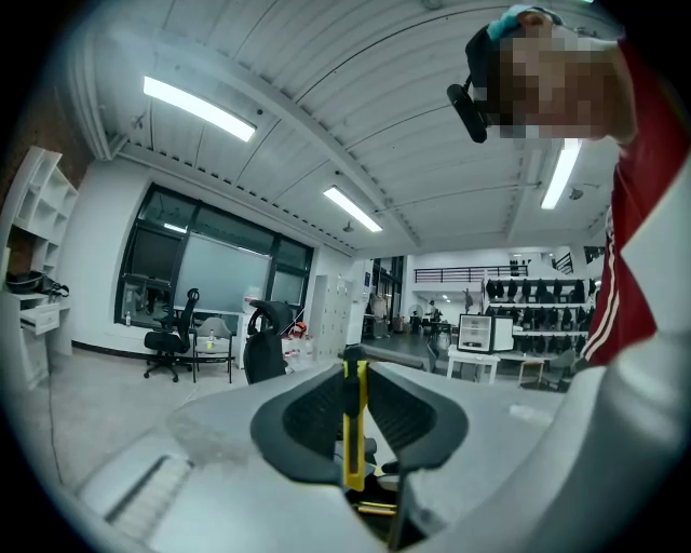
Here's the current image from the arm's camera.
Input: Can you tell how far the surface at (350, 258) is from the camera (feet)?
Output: 14.8
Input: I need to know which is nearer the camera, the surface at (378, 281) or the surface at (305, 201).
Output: surface at (305, 201)
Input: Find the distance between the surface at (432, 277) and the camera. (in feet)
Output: 16.1
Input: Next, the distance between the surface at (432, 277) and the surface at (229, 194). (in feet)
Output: 18.2
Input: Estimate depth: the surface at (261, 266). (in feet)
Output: 9.9
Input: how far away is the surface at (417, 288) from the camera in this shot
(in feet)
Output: 17.2
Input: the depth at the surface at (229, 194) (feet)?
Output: 7.0
